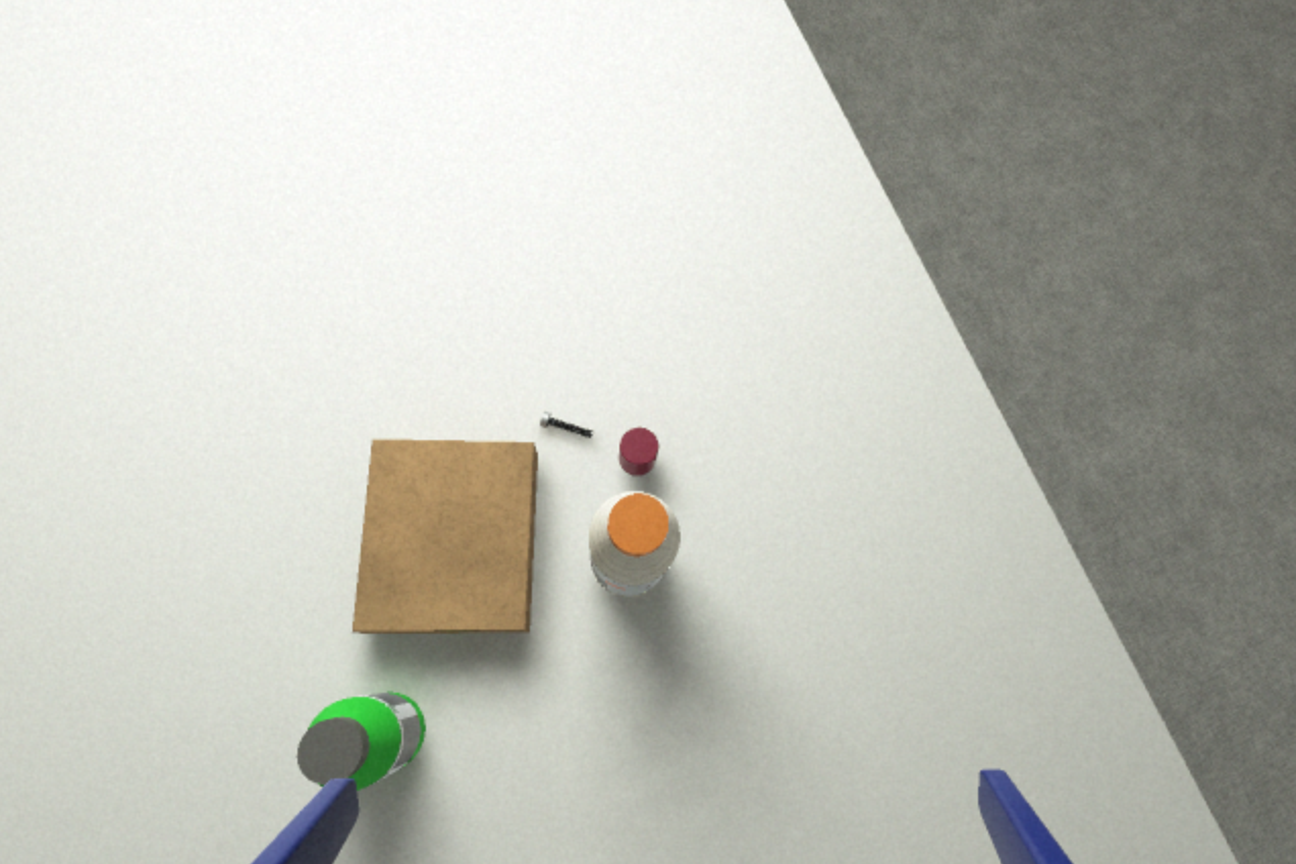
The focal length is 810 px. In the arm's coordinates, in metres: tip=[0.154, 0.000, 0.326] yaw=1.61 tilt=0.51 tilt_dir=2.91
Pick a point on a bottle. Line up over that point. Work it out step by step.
Bottle: pixel (632, 538)
Where the gripper would land: (617, 693)
Error right in the image: about 0.003 m
Error up in the image: about 0.077 m
Image right, in the arm's axes = (cos(yaw), sin(yaw)) = (cos(1.61), sin(1.61)) = (-0.039, 0.999)
Image up, in the arm's axes = (-sin(yaw), cos(yaw)) = (-0.999, -0.039)
Move = error right * image right + error up * image up = 0.003 * (-0.039, 0.999) + 0.077 * (-0.999, -0.039) = (-0.077, 0.000) m
Goal = tip + move = (0.154, 0.000) + (-0.077, 0.000) = (0.077, 0.000) m
Distance to move = sqrt((-0.077)^2 + 0.000^2) = 0.077 m
Lined up before moving (within 0.02 m)? 0.077 >= 0.02, so no
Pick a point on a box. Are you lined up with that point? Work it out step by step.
Box: pixel (447, 538)
Where the gripper would land: (617, 693)
Error right in the image: about -0.106 m
Error up in the image: about 0.093 m
Image right, in the arm's axes = (cos(yaw), sin(yaw)) = (cos(1.61), sin(1.61)) = (-0.039, 0.999)
Image up, in the arm's axes = (-sin(yaw), cos(yaw)) = (-0.999, -0.039)
Move = error right * image right + error up * image up = -0.106 * (-0.039, 0.999) + 0.093 * (-0.999, -0.039) = (-0.089, -0.110) m
Goal = tip + move = (0.154, 0.000) + (-0.089, -0.110) = (0.065, -0.110) m
Distance to move = sqrt((-0.089)^2 + (-0.110)^2) = 0.141 m
Lined up (within 0.02 m)? 0.141 >= 0.02, so no
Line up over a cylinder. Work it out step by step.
Cylinder: pixel (638, 451)
Where the gripper would land: (617, 693)
Error right in the image: about 0.011 m
Error up in the image: about 0.151 m
Image right, in the arm's axes = (cos(yaw), sin(yaw)) = (cos(1.61), sin(1.61)) = (-0.039, 0.999)
Image up, in the arm's axes = (-sin(yaw), cos(yaw)) = (-0.999, -0.039)
Move = error right * image right + error up * image up = 0.011 * (-0.039, 0.999) + 0.151 * (-0.999, -0.039) = (-0.151, 0.005) m
Goal = tip + move = (0.154, 0.000) + (-0.151, 0.005) = (0.003, 0.005) m
Distance to move = sqrt((-0.151)^2 + 0.005^2) = 0.151 m
Lined up before moving (within 0.02 m)? 0.151 >= 0.02, so no
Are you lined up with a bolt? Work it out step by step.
Bolt: pixel (563, 424)
Where the gripper would land: (617, 693)
Error right in the image: about -0.039 m
Error up in the image: about 0.176 m
Image right, in the arm's axes = (cos(yaw), sin(yaw)) = (cos(1.61), sin(1.61)) = (-0.039, 0.999)
Image up, in the arm's axes = (-sin(yaw), cos(yaw)) = (-0.999, -0.039)
Move = error right * image right + error up * image up = -0.039 * (-0.039, 0.999) + 0.176 * (-0.999, -0.039) = (-0.174, -0.046) m
Goal = tip + move = (0.154, 0.000) + (-0.174, -0.046) = (-0.020, -0.046) m
Distance to move = sqrt((-0.174)^2 + (-0.046)^2) = 0.180 m
Lined up (within 0.02 m)? 0.180 >= 0.02, so no
